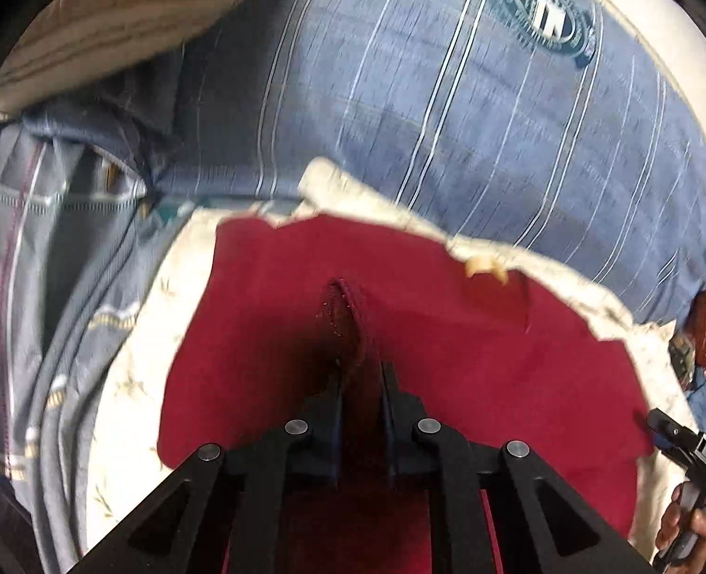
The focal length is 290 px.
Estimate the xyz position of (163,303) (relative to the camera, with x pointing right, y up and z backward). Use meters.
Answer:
(-0.127, -0.010, -0.162)

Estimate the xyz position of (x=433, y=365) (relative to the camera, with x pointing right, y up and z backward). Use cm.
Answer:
(4.2, -4.1, -14.4)

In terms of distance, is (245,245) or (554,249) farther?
(554,249)

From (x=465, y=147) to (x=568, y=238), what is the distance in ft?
0.57

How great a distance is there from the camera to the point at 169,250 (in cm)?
19.1

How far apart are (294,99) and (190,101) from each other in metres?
0.11

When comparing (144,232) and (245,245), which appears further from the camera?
(144,232)

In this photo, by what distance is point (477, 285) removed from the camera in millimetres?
217

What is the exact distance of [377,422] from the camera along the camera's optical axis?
0.303ft

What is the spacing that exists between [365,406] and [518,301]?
0.621 ft

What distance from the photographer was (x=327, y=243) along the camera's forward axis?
179 millimetres

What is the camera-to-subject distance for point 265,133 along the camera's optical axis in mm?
229

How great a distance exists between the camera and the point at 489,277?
0.761 feet

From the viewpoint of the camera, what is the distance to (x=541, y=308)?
22.5 centimetres

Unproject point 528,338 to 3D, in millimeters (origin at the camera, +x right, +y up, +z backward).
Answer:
(133, -39, -187)

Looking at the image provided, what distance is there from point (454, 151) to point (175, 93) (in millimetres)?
277

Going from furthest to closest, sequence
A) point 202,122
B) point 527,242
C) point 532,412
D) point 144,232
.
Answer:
point 527,242 > point 202,122 > point 144,232 > point 532,412

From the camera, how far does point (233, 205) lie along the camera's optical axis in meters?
0.25

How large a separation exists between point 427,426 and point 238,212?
0.779ft

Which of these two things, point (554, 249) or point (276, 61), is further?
point (554, 249)

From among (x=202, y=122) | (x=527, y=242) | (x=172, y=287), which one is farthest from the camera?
(x=527, y=242)

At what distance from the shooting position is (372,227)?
0.714 ft

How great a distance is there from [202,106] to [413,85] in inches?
7.88
